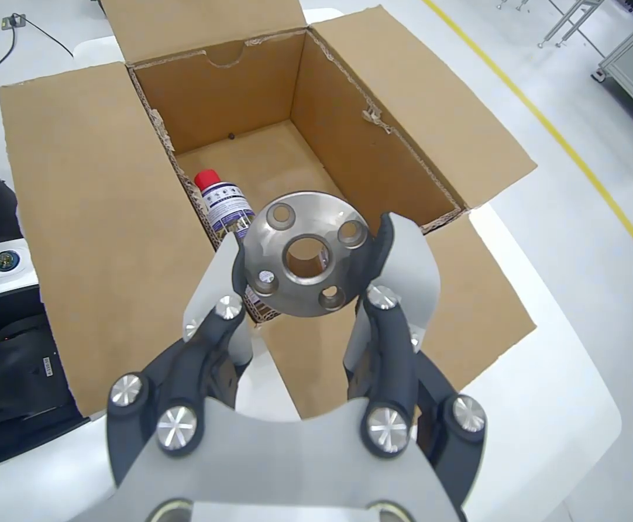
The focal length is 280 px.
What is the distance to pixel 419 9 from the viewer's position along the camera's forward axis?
1987mm

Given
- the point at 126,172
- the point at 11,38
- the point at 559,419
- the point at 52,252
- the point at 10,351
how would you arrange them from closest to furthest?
the point at 52,252
the point at 126,172
the point at 559,419
the point at 10,351
the point at 11,38

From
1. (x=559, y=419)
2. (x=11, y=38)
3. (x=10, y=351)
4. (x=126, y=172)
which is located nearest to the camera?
(x=126, y=172)

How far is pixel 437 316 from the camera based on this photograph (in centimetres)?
24.7

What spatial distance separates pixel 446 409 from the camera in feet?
0.24

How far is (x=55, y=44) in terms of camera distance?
1035mm

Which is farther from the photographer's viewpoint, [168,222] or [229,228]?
[229,228]

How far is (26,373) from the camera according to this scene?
52.5 centimetres

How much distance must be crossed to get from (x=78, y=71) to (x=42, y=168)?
0.395ft

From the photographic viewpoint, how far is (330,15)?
604 mm

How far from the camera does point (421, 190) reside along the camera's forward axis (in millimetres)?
316

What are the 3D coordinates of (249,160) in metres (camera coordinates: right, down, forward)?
(-0.107, -0.156, 0.425)

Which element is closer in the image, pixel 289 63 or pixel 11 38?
pixel 289 63

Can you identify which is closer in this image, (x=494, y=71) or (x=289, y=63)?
(x=289, y=63)

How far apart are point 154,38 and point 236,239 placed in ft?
1.00

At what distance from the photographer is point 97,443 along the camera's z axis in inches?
18.54

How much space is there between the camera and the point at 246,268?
0.12 metres

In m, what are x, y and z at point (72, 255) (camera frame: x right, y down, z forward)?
(-0.173, -0.003, 0.182)

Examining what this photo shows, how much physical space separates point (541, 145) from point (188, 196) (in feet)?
7.38

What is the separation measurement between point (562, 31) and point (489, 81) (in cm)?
155.4

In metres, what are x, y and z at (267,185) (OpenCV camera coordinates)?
(-0.077, -0.114, 0.420)

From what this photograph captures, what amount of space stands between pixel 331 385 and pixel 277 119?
1.371ft

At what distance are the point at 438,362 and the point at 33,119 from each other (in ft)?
1.32
